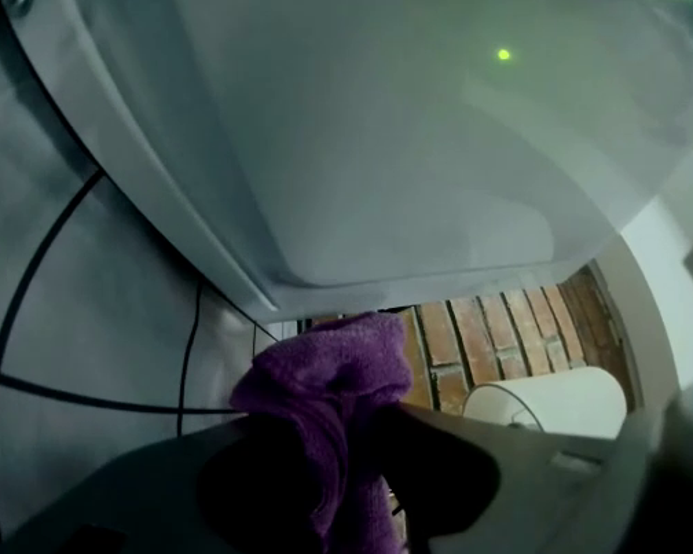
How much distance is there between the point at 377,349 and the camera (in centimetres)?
8.4

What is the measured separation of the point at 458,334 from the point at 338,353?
293 mm

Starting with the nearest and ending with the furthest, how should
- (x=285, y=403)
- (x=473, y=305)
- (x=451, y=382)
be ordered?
1. (x=285, y=403)
2. (x=451, y=382)
3. (x=473, y=305)

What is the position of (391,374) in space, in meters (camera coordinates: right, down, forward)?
(0.019, 0.041, 0.082)

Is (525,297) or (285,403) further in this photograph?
(525,297)

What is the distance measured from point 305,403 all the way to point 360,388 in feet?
0.08

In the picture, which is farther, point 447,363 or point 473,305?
point 473,305

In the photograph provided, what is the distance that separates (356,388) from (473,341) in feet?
0.98

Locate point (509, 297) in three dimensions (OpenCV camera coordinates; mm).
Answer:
(307, 32, 335)

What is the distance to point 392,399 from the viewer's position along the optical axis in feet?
0.26

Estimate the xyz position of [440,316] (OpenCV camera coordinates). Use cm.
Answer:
(15.4, 6.3, 31.9)

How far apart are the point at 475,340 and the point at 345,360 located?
1.003 ft

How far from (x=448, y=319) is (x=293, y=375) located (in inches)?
12.21

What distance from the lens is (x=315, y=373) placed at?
0.07 m

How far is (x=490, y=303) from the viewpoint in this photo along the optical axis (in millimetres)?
330

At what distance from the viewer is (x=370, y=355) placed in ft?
0.27

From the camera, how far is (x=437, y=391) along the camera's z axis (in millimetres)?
257

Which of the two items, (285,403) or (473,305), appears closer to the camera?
(285,403)

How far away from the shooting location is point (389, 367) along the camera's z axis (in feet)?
0.27

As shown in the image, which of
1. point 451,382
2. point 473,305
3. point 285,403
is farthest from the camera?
point 473,305

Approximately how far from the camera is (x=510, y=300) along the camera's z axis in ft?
1.09

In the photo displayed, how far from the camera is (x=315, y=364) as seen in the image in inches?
2.99

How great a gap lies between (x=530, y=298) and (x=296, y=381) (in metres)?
0.46
